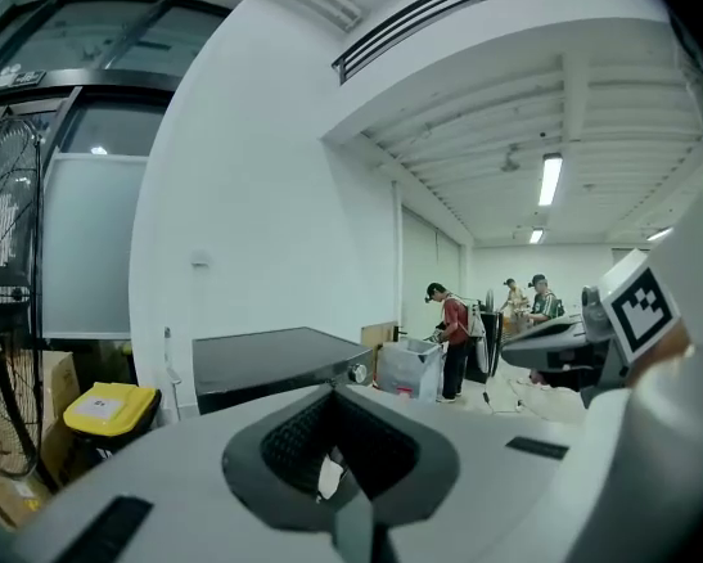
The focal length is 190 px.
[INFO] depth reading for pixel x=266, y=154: 3.7 feet
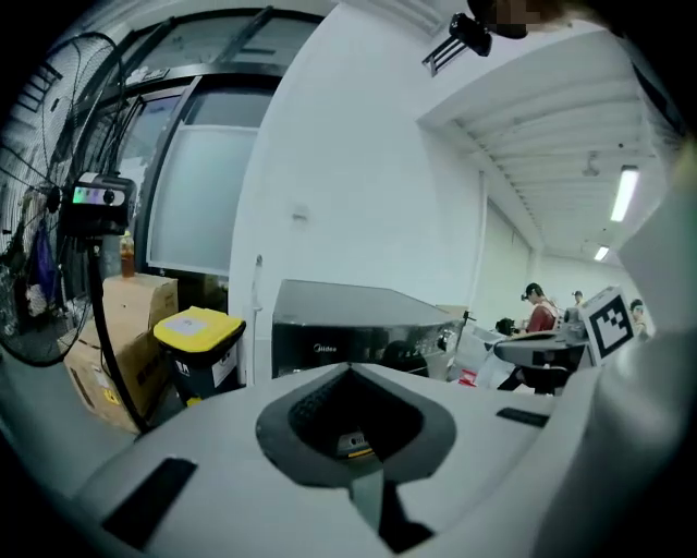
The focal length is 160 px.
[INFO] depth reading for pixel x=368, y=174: 3.4 feet
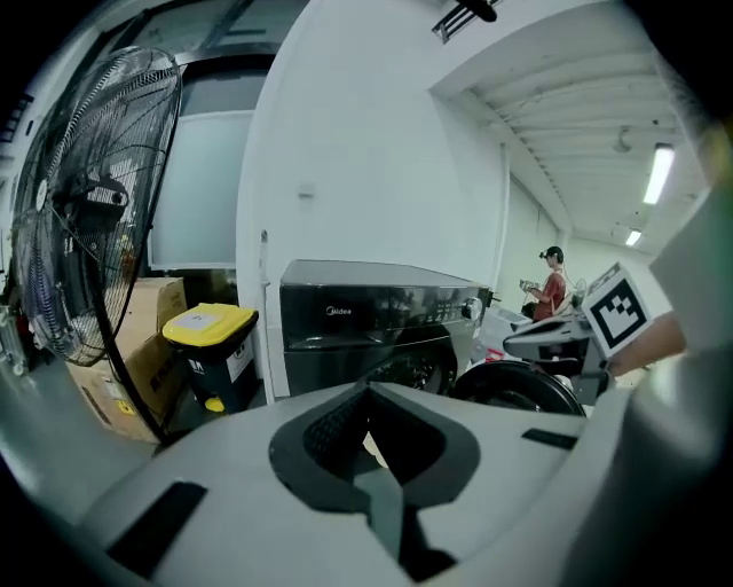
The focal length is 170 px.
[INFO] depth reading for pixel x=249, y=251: 2.7 feet
